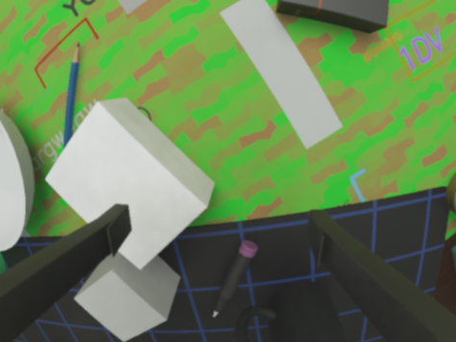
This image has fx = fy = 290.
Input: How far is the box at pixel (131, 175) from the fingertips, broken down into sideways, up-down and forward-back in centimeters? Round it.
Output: 6 centimeters to the left, 0 centimeters up and 6 centimeters forward in the hand's frame.
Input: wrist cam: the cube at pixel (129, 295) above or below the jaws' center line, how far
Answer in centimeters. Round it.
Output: Target offset 9 centimeters down.
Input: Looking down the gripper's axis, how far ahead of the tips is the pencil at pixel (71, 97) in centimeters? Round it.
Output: 11 centimeters along the approach axis.
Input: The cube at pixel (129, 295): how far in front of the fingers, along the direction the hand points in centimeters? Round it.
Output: 5 centimeters ahead.
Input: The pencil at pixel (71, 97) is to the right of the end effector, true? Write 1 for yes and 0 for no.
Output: 0
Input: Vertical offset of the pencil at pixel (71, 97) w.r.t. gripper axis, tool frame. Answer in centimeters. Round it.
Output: The pencil at pixel (71, 97) is 5 centimeters up.
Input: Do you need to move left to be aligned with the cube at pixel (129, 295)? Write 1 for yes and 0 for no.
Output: 1
